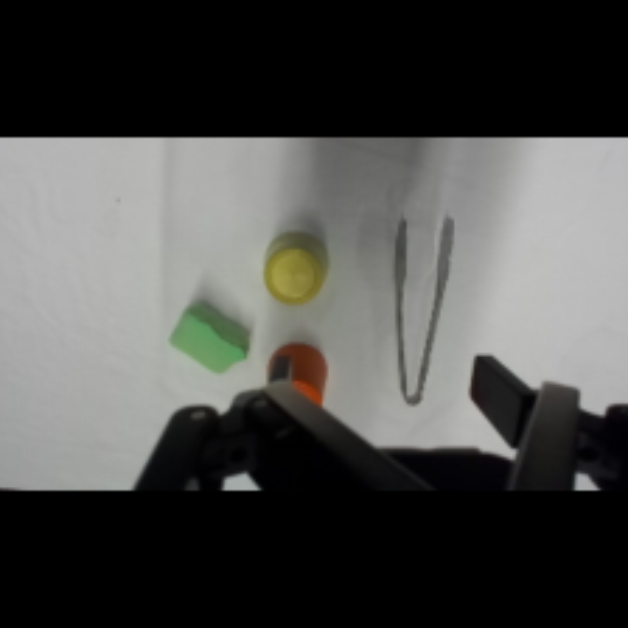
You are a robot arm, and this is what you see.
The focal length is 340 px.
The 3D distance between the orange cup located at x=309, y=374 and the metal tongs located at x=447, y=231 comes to 23.5cm.
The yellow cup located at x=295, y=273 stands 8.5cm high.
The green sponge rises 7.3cm from the table.
